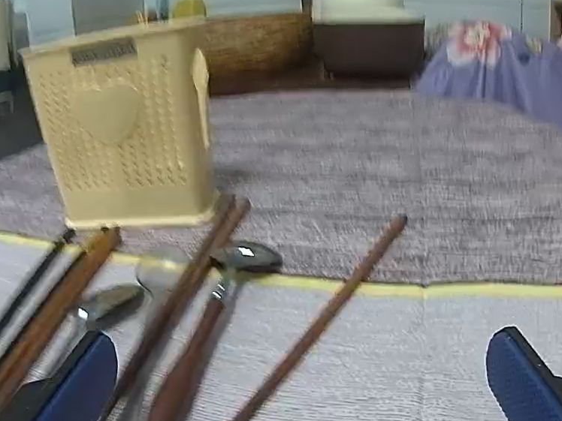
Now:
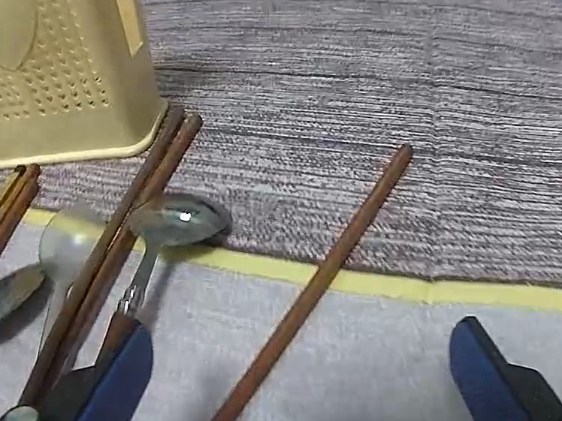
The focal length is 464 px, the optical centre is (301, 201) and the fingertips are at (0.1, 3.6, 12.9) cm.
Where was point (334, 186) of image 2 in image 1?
[353, 240]
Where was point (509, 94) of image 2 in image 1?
[478, 184]
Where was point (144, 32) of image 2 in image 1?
[209, 136]
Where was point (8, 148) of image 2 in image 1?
[92, 212]
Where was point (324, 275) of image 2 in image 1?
[351, 284]
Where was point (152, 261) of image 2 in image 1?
[228, 281]
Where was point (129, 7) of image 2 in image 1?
[204, 113]
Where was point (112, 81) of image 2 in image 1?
[191, 165]
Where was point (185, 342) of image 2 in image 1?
[256, 325]
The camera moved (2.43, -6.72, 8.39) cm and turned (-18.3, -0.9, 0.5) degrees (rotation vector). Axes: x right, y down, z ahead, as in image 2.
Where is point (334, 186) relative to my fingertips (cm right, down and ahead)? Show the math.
Same point in image 1: (353, 240)
Lens distortion: small
Corrected for the turn = (353, 240) rotated by (18.3, 0.9, -0.5) degrees = (362, 89)
Parallax in y = 89 - 186 = -97 px
Pixels from centre = 89 - 201 = -112 px
Depth = (focal length * move down - pixels from centre * move ahead) / parallax = (464 * (-6.72) - (-112) * 8.39) / (-97) = (-3118.08 - (-939.68)) / (-97) = -2178.4 / (-97) = 22.5 cm
Right of the camera = (x - centre x) * depth / focal length = (334 - 301) * 22.5 / 464 = 1.6 cm
Down from the camera = (y - centre y) * depth / focal length = (186 - 201) * 22.5 / 464 = -0.7 cm
From the fingertips = (right, down, depth) - fingertips = (1.6, -0.7, 22.5) - (0.1, 3.6, 12.9) = (1.5, -4.3, 9.6) cm
Between the fingers? no
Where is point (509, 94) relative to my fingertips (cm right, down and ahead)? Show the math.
Same point in image 1: (478, 184)
Lens distortion: too large to triangulate
Estimated depth ~ 27.8 cm
Right of the camera ~ 13.7 cm
Down from the camera ~ -7.0 cm
From the fingertips = (right, down, depth) - fingertips = (13.7, -7.0, 27.8) - (0.1, 3.6, 12.9) = (13.6, -10.6, 14.9) cm
Between the fingers? no
